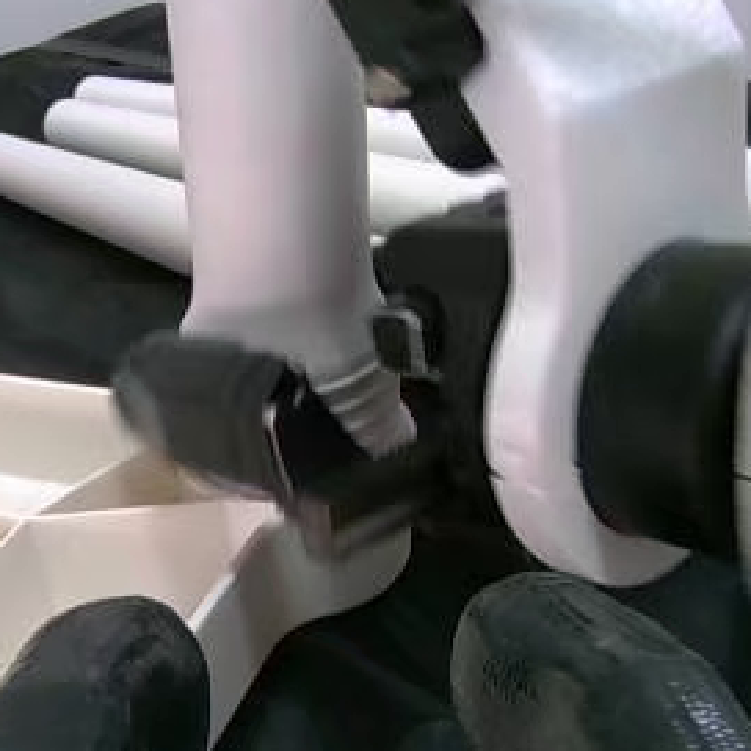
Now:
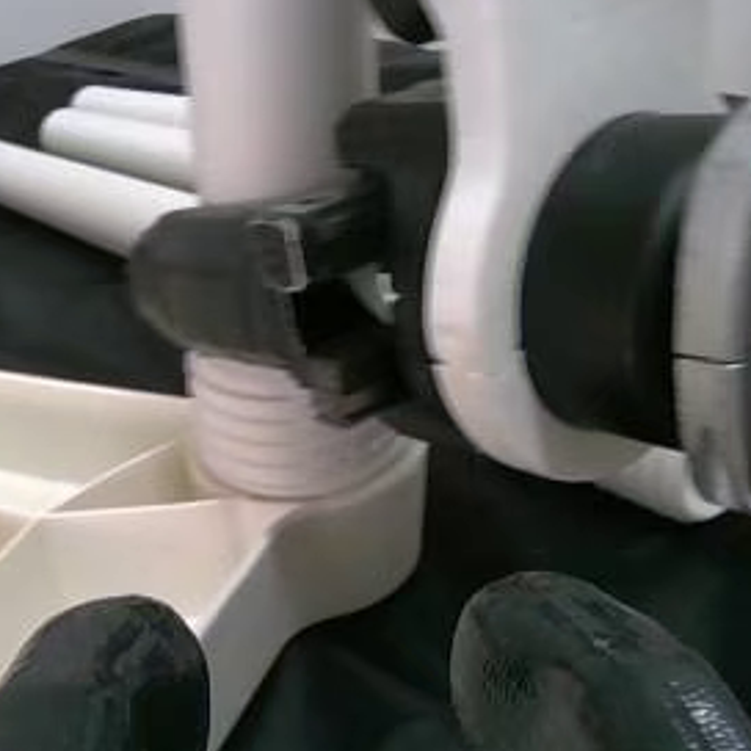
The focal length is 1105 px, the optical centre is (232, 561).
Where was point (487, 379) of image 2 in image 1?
moved
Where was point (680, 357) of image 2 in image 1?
moved
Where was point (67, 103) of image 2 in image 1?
[70, 94]
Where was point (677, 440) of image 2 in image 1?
moved
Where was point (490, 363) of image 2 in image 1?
moved
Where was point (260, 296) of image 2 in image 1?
moved
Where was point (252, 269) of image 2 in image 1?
moved
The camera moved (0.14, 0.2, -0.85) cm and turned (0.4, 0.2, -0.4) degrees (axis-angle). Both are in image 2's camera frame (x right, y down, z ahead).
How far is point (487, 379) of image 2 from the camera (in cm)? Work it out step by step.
In image 1: it moved, so can't triangulate
Depth by eye ≈ 15.1 cm
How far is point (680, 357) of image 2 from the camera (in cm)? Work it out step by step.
In image 1: it moved, so can't triangulate
Depth by eye ≈ 13.2 cm
